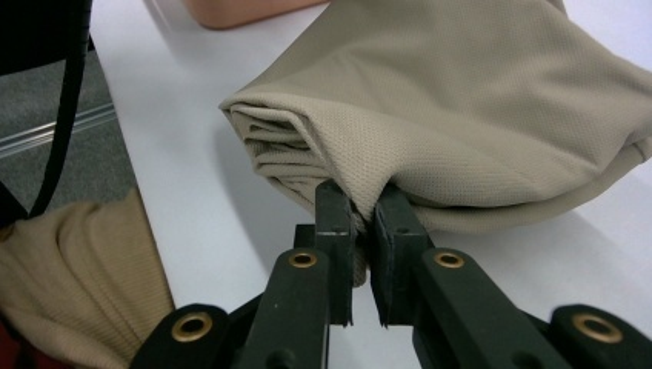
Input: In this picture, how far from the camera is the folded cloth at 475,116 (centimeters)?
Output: 14.5 centimeters
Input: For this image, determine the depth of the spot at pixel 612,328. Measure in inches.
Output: 2.1 inches
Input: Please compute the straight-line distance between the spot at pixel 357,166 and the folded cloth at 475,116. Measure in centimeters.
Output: 8.0 centimeters
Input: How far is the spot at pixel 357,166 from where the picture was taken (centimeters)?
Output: 9.4 centimeters
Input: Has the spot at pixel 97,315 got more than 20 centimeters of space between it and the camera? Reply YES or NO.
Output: YES
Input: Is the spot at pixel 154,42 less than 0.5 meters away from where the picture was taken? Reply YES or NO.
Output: YES
